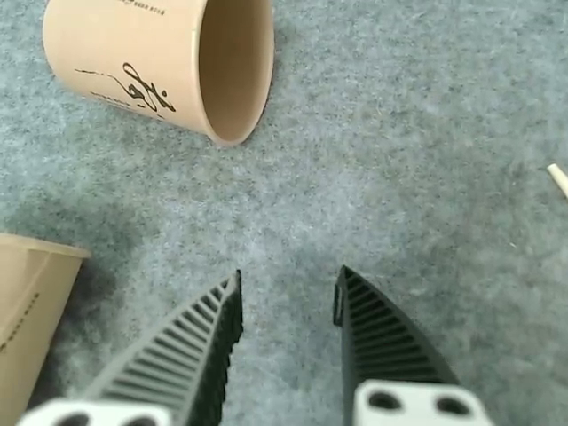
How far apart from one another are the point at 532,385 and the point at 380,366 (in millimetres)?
111

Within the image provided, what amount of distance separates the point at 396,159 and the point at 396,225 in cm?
3.3

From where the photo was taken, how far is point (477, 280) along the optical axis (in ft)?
0.556

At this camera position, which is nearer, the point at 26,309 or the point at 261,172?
the point at 26,309

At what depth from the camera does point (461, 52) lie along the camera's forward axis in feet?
0.679

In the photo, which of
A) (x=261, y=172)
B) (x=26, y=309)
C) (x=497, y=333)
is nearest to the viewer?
(x=26, y=309)

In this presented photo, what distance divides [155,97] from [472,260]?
0.490 ft

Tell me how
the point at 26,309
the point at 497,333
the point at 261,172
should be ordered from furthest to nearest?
the point at 261,172 > the point at 497,333 > the point at 26,309

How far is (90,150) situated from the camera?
0.206 metres

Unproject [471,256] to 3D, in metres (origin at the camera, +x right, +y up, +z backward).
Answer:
(0.081, -0.018, -0.173)

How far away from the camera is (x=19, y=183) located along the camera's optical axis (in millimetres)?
203

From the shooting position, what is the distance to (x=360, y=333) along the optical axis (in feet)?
0.309

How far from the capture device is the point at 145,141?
0.205m

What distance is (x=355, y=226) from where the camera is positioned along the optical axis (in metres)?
0.182

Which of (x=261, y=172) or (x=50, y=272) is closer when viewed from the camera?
(x=50, y=272)

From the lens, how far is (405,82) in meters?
0.204

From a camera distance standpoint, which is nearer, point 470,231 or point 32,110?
point 470,231

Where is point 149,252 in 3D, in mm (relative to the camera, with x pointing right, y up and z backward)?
(-62, -18, -185)

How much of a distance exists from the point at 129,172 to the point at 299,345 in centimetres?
11.7

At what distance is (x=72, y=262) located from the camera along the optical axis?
0.515ft

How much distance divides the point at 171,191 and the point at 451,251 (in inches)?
5.17

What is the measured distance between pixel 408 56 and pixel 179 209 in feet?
0.462

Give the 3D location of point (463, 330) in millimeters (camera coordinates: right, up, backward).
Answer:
(73, -47, -164)
